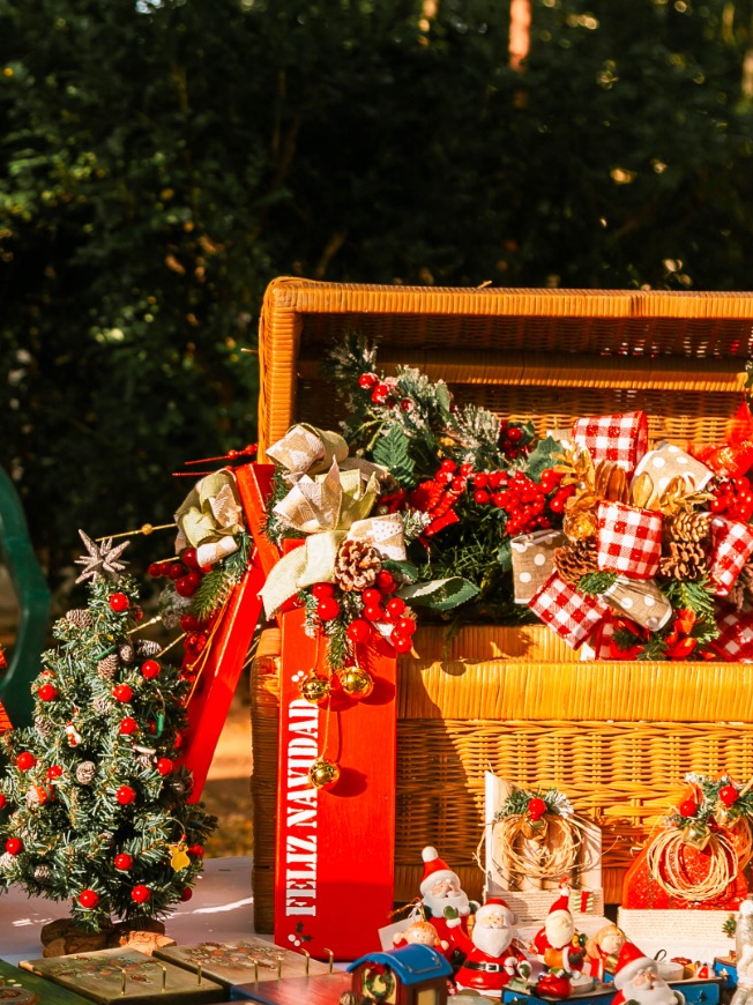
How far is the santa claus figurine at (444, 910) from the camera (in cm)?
176.6
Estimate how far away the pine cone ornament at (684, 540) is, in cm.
226.2
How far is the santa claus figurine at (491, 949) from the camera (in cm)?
169.6
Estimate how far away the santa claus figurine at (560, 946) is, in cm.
170.3
